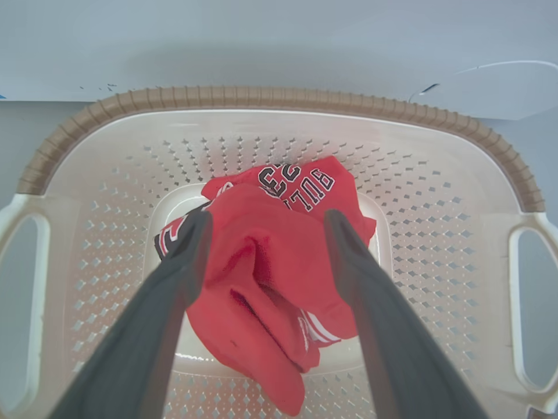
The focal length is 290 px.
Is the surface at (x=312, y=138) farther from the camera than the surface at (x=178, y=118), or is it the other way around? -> When the surface at (x=312, y=138) and the surface at (x=178, y=118) are compared by camera distance, the farther is the surface at (x=312, y=138).
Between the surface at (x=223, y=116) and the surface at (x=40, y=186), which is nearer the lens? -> In the depth comparison of the surface at (x=40, y=186) and the surface at (x=223, y=116), the closer one is the surface at (x=40, y=186).
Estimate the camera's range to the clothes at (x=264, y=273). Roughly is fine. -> The clothes at (x=264, y=273) lie at roughly 0.19 meters from the camera.
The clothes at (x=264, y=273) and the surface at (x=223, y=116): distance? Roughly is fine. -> Going straight from the clothes at (x=264, y=273) to the surface at (x=223, y=116) covers 0.10 meters.
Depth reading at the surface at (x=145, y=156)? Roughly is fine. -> The range from the camera to the surface at (x=145, y=156) is 0.20 meters.
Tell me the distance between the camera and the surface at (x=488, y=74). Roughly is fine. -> From where the picture was taken, the surface at (x=488, y=74) is about 0.20 meters away.
